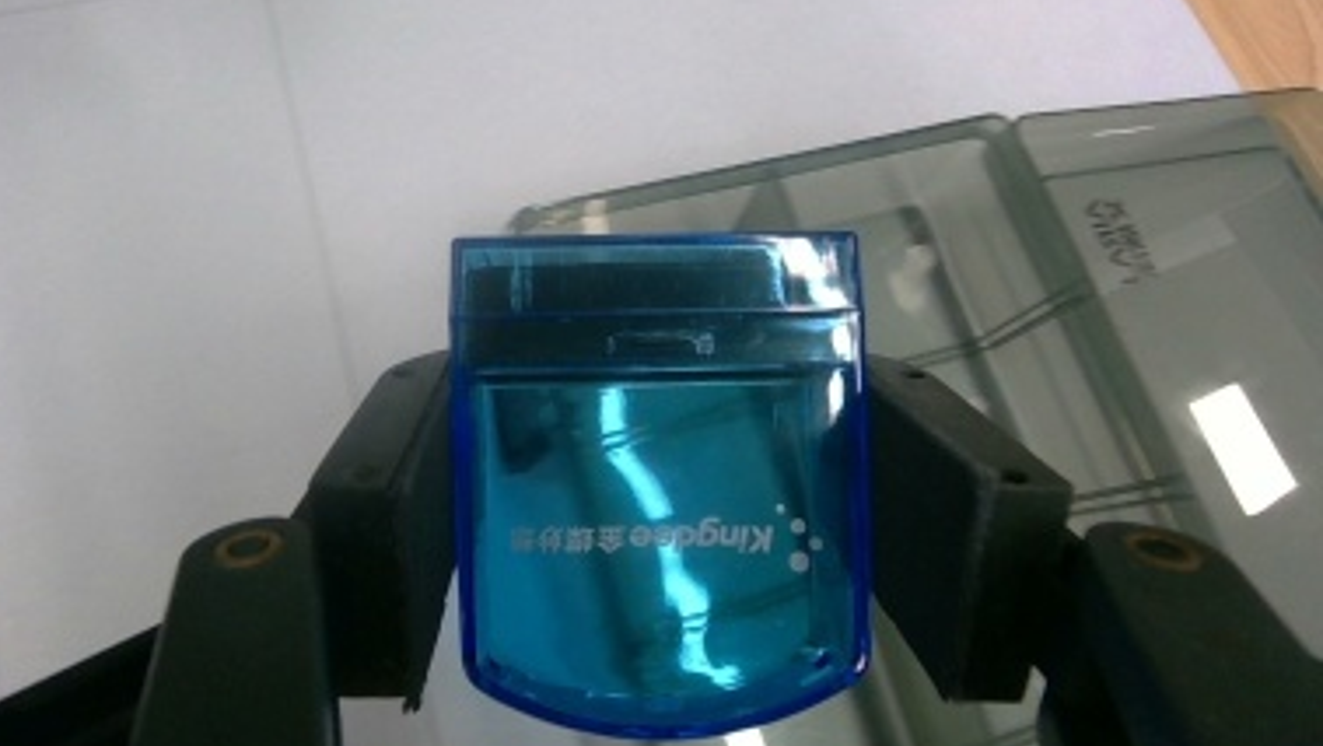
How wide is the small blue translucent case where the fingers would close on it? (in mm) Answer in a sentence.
Measured across, the small blue translucent case comes to 43 mm.
